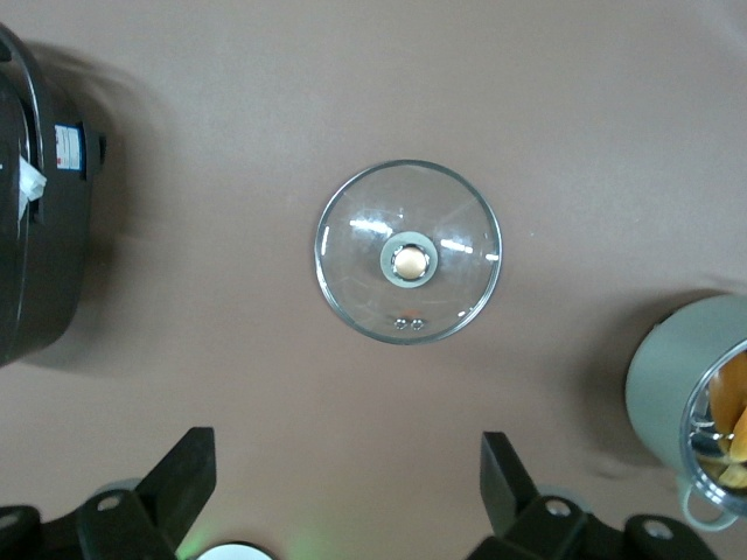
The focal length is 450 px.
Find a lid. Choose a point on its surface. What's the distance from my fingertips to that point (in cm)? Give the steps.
Where the fingertips would meet: pixel (348, 456), depth ≈ 16.4 cm
Lid: pixel (409, 250), depth ≈ 53.1 cm
Forward = object depth - fingertip depth = 53.1 - 16.4 = 36.7 cm
Right of the fingertips ≈ 4.8 cm
Down from the fingertips ≈ -10.3 cm
Straight-line distance = √(forward² + right² + down²) = √(36.7² + 4.8² + (-10.3)²) = 38.4 cm
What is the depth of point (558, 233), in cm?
58.3
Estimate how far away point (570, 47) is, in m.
0.540
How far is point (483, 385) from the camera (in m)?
0.623
